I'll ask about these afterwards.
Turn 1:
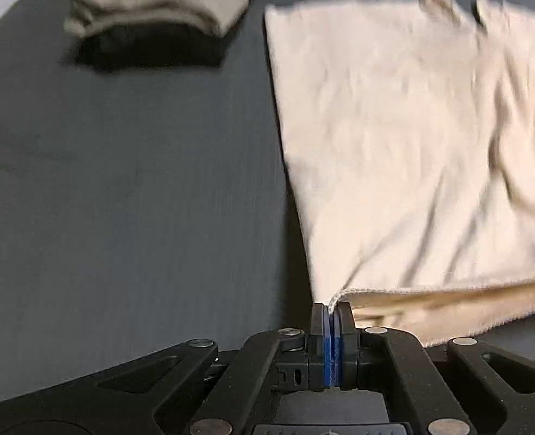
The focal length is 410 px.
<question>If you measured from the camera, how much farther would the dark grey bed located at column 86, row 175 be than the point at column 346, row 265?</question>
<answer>7.6cm</answer>
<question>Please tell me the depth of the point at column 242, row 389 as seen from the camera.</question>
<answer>7.6cm</answer>
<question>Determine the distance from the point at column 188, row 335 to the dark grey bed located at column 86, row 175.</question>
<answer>15.7cm</answer>
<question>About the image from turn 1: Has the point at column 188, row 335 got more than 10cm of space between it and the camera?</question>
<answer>yes</answer>
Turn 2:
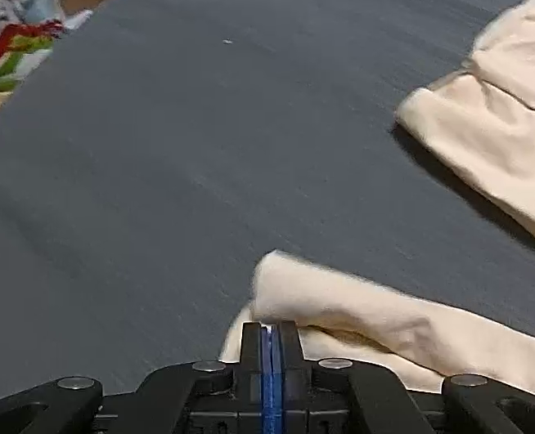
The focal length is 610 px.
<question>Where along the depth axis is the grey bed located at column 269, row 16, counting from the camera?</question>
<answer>23.9cm</answer>
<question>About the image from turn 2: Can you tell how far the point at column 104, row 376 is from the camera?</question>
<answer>18.3cm</answer>
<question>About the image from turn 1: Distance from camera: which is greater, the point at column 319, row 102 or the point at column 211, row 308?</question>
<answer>the point at column 319, row 102</answer>
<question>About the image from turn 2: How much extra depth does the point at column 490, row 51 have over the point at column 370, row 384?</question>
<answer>9.2cm</answer>
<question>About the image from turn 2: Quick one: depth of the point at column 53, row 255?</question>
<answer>21.2cm</answer>
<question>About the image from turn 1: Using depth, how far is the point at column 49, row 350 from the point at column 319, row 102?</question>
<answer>26.8cm</answer>
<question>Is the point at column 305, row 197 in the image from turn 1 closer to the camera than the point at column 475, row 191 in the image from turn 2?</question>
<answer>no</answer>
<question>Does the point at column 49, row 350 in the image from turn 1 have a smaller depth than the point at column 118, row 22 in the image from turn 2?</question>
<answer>yes</answer>
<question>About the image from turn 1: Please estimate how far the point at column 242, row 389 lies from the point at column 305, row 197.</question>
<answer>18.6cm</answer>
